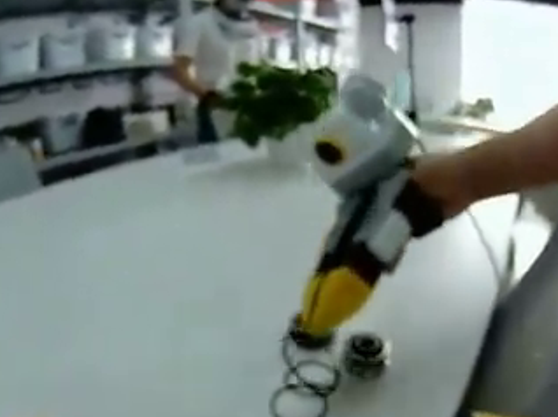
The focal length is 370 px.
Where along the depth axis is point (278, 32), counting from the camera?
362.3 cm.
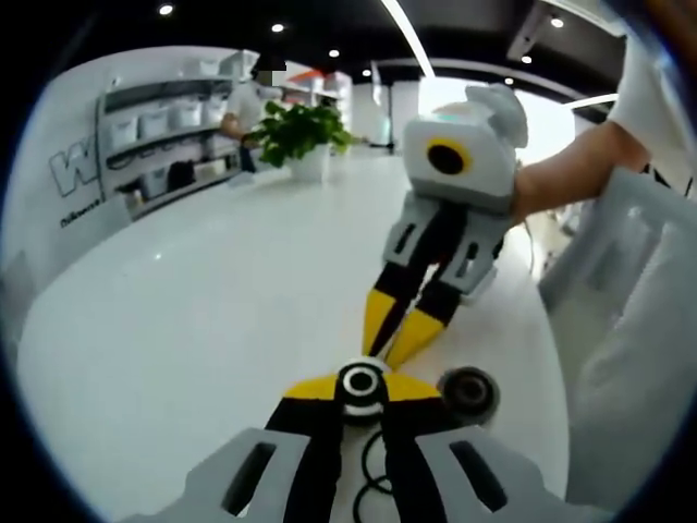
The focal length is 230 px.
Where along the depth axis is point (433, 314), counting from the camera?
13.0 cm.
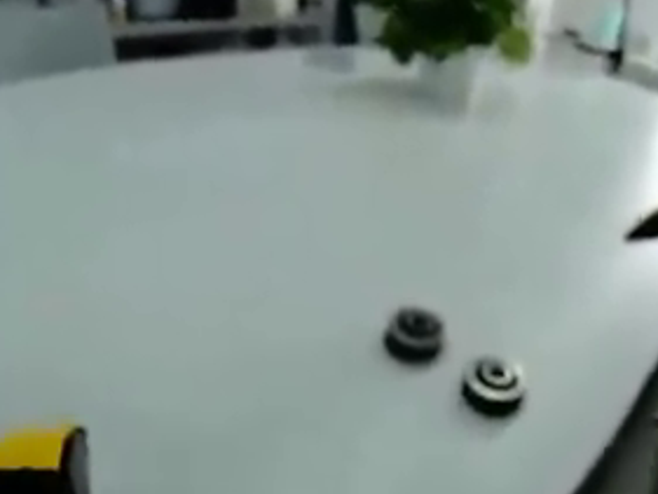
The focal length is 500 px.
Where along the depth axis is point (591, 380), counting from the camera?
32.8 cm.
